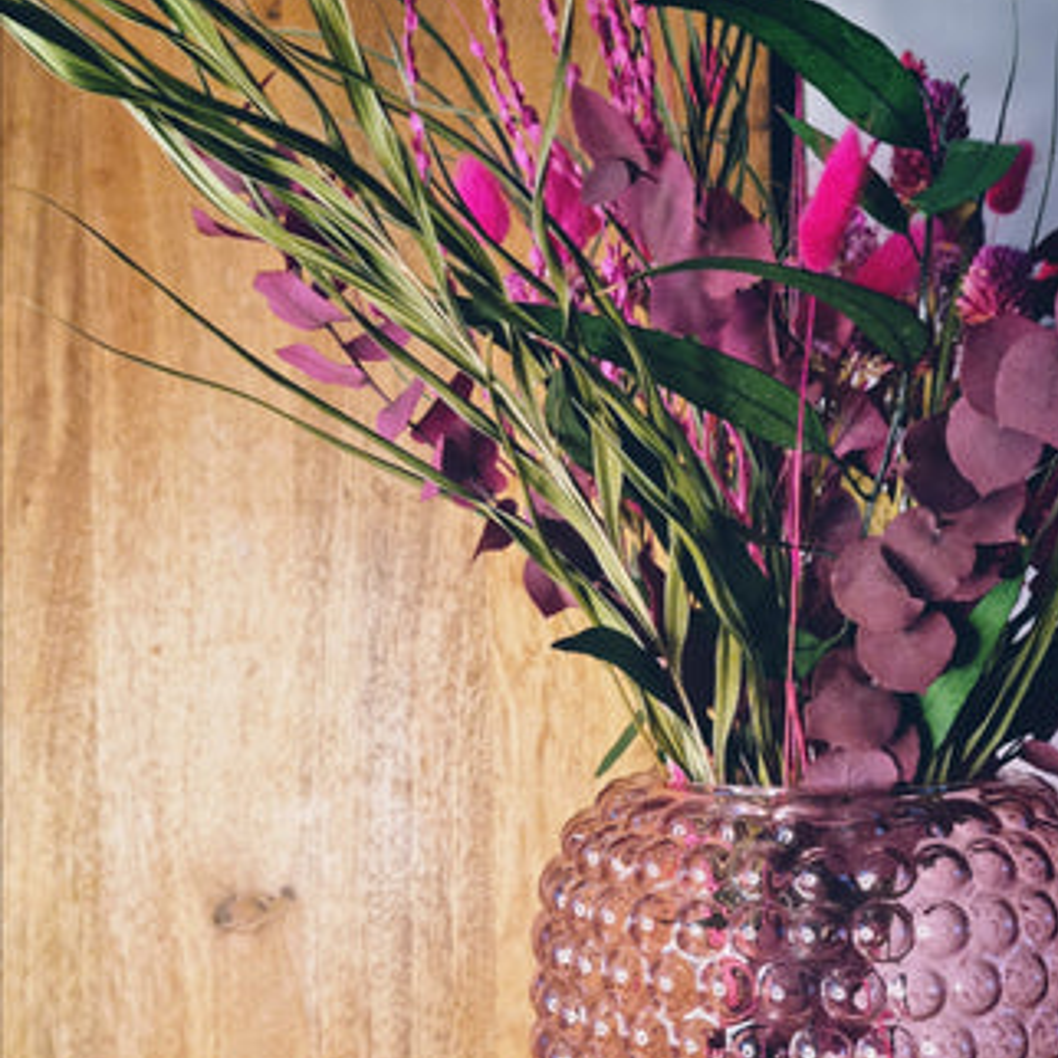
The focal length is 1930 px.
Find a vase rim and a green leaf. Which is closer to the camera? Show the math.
Vase rim: pixel (839, 790), depth ≈ 56.2 cm
Green leaf: pixel (836, 297), depth ≈ 50.5 cm
Depths: 50.5 < 56.2
Closer: green leaf
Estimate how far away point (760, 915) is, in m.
0.555
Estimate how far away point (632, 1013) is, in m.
0.577
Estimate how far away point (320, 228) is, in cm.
55.0
